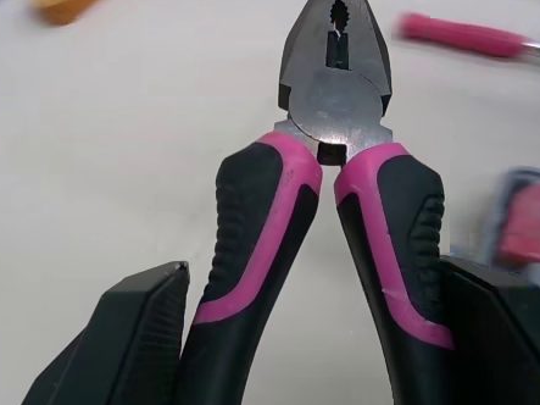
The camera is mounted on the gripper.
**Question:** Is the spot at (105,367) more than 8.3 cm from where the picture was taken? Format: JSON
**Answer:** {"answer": false}

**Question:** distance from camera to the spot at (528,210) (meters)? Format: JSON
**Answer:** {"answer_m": 0.277}

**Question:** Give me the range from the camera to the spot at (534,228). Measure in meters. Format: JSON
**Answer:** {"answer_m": 0.270}

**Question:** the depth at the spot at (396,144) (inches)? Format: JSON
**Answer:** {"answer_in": 4.0}

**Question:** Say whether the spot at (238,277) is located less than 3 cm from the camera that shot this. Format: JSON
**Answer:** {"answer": false}

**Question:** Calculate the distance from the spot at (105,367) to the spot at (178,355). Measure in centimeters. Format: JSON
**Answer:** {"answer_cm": 2.4}

